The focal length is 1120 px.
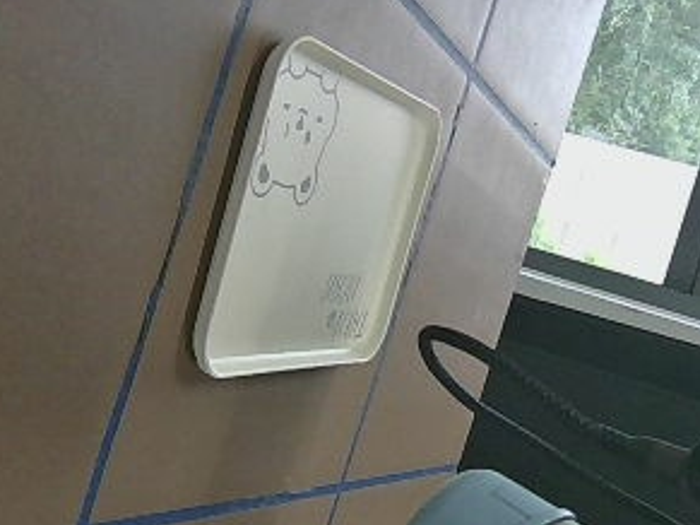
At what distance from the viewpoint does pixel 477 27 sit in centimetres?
100.9

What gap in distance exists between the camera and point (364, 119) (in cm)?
84.1

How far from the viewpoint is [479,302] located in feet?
4.165

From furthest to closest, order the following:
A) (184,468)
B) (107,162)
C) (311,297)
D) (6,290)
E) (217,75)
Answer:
(311,297) → (184,468) → (217,75) → (107,162) → (6,290)

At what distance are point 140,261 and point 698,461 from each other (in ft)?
1.220

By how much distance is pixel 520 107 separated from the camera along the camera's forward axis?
3.935ft

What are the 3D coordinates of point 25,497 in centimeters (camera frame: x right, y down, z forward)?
(-16.6, 12.1, 59.4)

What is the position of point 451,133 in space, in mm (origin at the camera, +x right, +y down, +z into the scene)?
(92, -116, 1019)

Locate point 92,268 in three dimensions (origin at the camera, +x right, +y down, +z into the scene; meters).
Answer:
(-0.131, 0.004, 0.594)

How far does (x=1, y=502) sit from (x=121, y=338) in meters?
0.108

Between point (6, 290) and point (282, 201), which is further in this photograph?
point (282, 201)

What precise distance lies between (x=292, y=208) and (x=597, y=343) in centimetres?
144.1

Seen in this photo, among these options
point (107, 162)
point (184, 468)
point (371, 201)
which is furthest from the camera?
point (371, 201)

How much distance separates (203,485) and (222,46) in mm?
300

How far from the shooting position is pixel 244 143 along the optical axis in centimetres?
69.4

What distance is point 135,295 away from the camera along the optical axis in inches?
25.00

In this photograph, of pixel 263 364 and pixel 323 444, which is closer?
pixel 263 364

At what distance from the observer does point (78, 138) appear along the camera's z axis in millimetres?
555

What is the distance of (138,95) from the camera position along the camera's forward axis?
58.9cm

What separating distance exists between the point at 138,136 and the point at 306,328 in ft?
0.942

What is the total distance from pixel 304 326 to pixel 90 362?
25.2 centimetres

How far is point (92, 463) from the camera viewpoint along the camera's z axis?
64.3 cm

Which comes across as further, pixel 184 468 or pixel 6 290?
pixel 184 468
